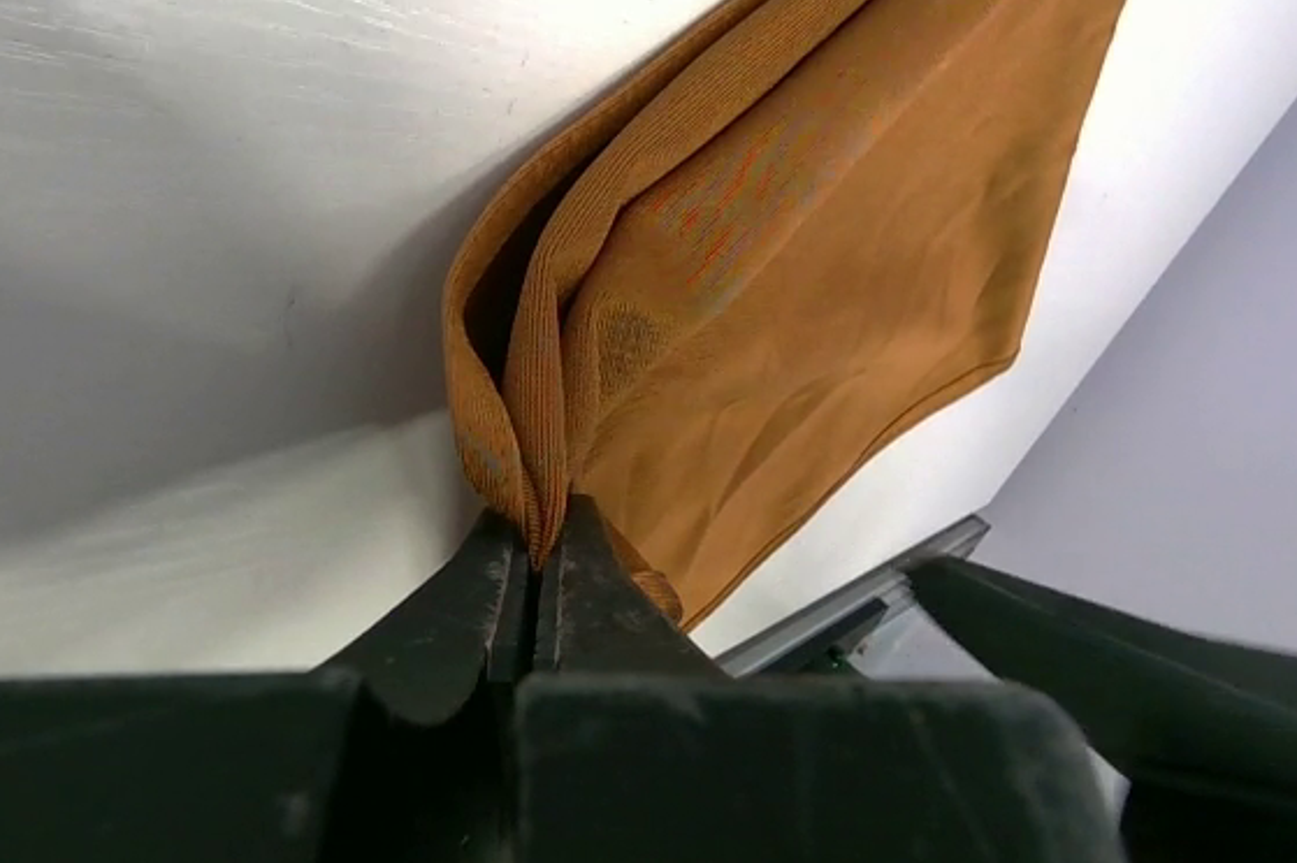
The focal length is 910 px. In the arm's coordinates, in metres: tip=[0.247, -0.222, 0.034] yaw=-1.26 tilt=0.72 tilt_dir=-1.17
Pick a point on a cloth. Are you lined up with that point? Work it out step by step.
Cloth: at (650, 323)
Where the gripper would land if lowered vertically: (447, 412)
Offset right in the image ~ 0.030 m
Offset up in the image ~ 0.016 m
Image right, in the arm's axes = (cos(yaw), sin(yaw)) = (cos(-1.26), sin(-1.26)) = (0.306, -0.952)
Image up, in the arm's axes = (-sin(yaw), cos(yaw)) = (0.952, 0.306)
Move = offset right * image right + offset up * image up = 0.030 * (0.306, -0.952) + 0.016 * (0.952, 0.306) = (0.024, -0.024) m
Target = tip + move = (0.247, -0.222) + (0.024, -0.024) = (0.271, -0.246) m
Distance to move = sqrt(0.024**2 + (-0.024)**2) = 0.034 m
Lined up (within 0.02 m)? 0.034 >= 0.02, so no
